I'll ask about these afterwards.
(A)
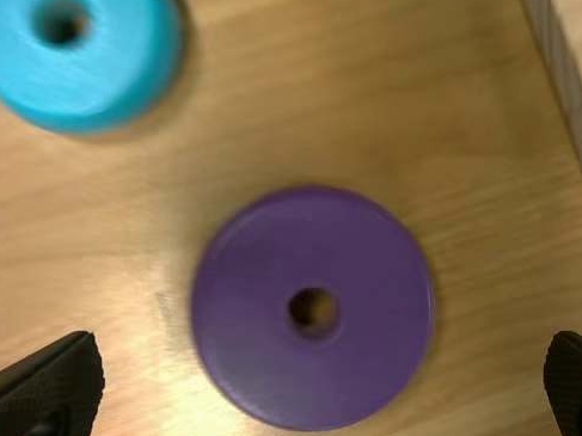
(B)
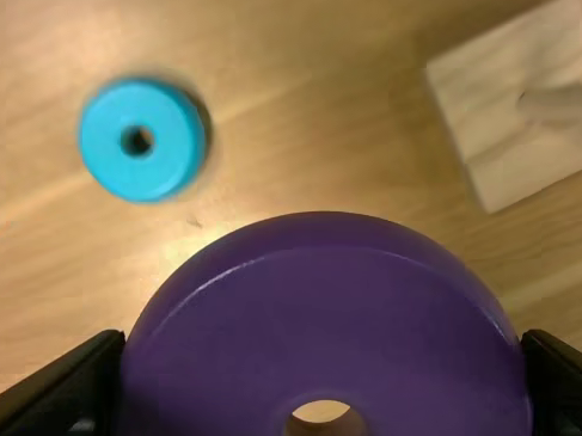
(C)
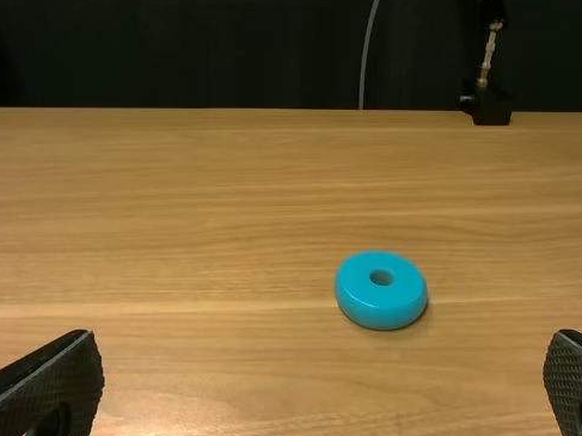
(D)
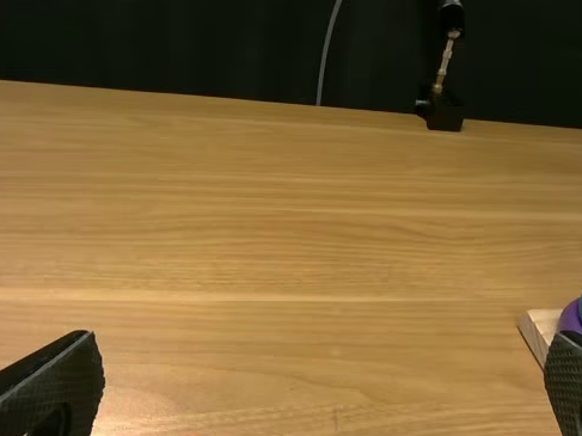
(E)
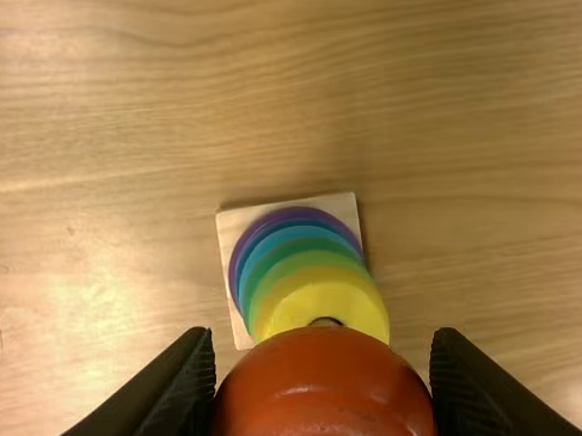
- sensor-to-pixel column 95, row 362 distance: 295 mm.
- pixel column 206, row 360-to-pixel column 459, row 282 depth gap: 234 mm.
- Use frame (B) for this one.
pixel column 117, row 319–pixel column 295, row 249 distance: 225 mm.
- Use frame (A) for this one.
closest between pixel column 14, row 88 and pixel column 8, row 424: Pixel column 8, row 424.
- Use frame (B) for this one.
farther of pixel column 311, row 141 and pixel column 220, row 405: Pixel column 311, row 141.
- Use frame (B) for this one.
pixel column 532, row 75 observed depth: 223 mm.
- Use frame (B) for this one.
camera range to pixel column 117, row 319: 272 mm.
